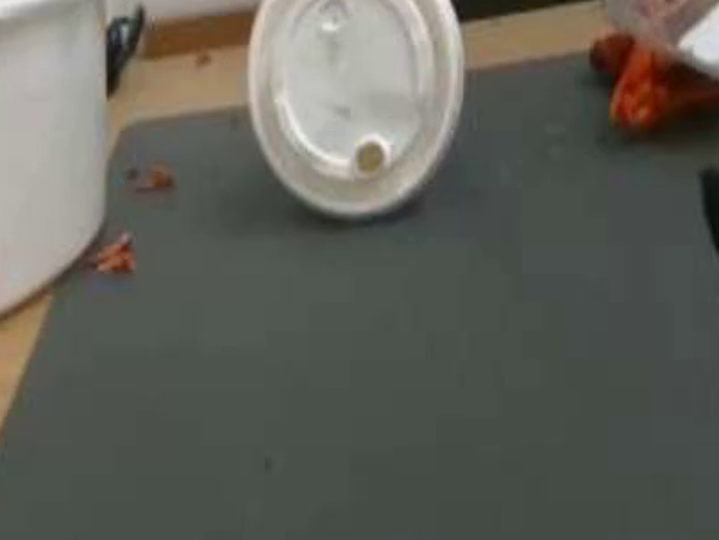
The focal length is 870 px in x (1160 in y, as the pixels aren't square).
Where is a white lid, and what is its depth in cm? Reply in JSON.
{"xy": [356, 70], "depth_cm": 34.3}
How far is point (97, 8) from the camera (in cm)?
35.3
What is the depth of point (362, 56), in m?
0.342
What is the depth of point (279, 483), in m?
0.219
